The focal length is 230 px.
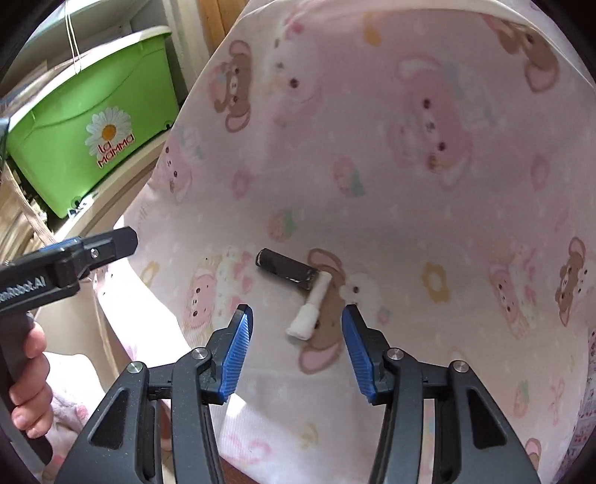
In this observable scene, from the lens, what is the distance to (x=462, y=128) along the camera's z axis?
0.097 metres

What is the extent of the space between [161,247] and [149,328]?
9.3cm

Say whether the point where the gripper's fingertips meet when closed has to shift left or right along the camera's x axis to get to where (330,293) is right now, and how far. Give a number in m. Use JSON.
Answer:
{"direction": "right", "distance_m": 0.023}

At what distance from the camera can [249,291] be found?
0.581ft

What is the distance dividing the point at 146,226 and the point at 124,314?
0.345 ft

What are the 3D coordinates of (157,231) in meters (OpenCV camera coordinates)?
(-0.160, -0.023, 0.227)

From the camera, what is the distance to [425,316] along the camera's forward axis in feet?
0.476

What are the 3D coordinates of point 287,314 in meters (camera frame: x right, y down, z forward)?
(-0.008, 0.046, 0.161)

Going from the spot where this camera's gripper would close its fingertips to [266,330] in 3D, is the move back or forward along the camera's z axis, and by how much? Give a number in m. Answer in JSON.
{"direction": "forward", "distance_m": 0.027}

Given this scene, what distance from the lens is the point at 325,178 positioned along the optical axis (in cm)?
18.3

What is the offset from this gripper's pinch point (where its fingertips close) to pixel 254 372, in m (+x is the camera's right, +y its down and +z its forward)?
(-0.030, 0.045, 0.008)

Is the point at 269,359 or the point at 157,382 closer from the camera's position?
the point at 157,382

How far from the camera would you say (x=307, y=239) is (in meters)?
0.202

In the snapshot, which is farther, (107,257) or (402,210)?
(402,210)

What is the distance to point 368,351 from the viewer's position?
7.7cm

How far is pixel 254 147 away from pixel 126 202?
367mm

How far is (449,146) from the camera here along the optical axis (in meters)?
0.111

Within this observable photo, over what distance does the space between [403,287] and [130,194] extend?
1.672 feet

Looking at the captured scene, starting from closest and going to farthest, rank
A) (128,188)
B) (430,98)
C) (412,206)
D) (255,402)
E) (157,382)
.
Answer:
(157,382) → (430,98) → (255,402) → (412,206) → (128,188)

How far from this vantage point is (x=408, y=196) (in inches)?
6.02

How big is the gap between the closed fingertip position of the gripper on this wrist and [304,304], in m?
0.036

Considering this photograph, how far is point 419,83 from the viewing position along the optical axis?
0.313ft

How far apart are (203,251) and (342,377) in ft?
0.540

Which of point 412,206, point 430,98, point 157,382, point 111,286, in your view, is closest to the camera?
point 157,382

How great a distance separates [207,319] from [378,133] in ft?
0.613

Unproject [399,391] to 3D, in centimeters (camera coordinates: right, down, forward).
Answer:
(3.1, 4.2, 5.5)

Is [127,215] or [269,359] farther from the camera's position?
[127,215]
